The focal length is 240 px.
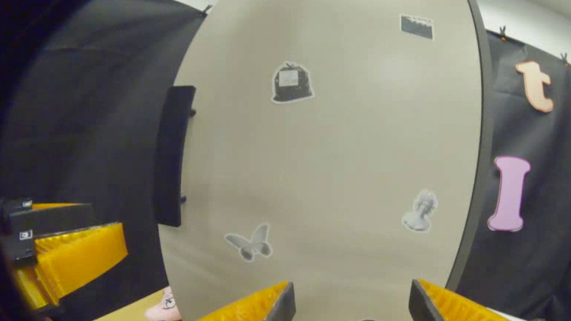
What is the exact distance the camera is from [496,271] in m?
0.449

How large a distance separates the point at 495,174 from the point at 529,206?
0.611 feet

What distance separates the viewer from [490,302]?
1.412 feet

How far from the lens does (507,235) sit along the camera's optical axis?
46.0 cm

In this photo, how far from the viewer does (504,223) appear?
47.0 centimetres

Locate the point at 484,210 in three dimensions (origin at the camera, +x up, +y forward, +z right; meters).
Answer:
(-0.153, 0.511, 0.588)

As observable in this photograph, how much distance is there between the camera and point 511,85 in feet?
1.690

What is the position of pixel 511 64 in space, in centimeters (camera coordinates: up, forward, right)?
(47.8, 51.6, 78.1)

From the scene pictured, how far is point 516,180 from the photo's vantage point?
473 mm

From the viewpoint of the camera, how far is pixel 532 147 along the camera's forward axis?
45.8 centimetres

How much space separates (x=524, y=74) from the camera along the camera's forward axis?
1.594 feet

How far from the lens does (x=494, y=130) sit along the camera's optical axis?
1.754 feet

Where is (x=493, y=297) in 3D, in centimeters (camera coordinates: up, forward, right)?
(-50.4, 43.0, 66.5)
